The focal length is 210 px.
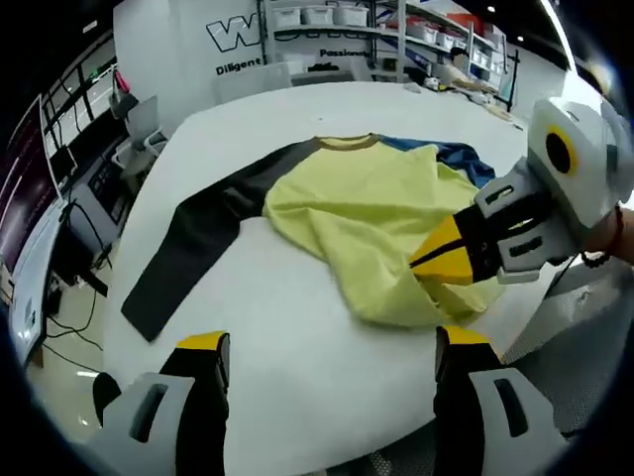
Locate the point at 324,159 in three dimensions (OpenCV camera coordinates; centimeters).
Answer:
(0.5, -13.3, 33.6)

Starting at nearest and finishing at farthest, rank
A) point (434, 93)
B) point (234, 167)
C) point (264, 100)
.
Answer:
1. point (234, 167)
2. point (264, 100)
3. point (434, 93)

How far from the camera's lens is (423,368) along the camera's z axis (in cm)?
14.2

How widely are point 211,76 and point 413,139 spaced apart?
99.25 inches

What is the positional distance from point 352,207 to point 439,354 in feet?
0.615

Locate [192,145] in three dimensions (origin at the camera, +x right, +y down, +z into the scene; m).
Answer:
(-0.359, -0.259, 0.463)

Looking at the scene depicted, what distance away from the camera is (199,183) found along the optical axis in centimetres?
32.7

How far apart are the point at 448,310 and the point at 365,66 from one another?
7.873ft

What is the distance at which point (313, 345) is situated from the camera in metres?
0.163

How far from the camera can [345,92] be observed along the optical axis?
2.331 feet

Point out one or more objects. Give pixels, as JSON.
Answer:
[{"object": "white wall", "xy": [178, 45]}]

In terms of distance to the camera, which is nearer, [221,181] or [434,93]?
[221,181]

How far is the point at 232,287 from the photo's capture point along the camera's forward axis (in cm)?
20.0

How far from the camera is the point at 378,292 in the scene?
0.612 ft

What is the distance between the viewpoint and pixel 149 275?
0.667ft

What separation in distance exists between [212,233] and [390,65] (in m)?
3.270

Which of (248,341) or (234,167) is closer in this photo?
(248,341)

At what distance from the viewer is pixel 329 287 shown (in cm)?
19.8
